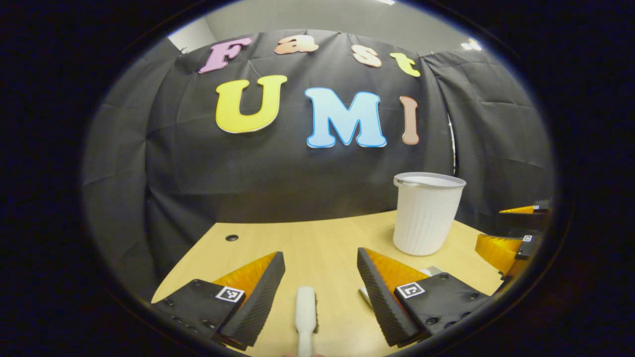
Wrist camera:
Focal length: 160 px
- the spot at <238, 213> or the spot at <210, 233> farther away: The spot at <238, 213>.
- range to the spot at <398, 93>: 625 mm.
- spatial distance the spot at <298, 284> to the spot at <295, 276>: 33 mm.
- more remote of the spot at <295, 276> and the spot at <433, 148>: The spot at <433, 148>.
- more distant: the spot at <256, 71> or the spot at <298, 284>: The spot at <256, 71>.
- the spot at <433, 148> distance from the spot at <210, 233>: 1195 mm.
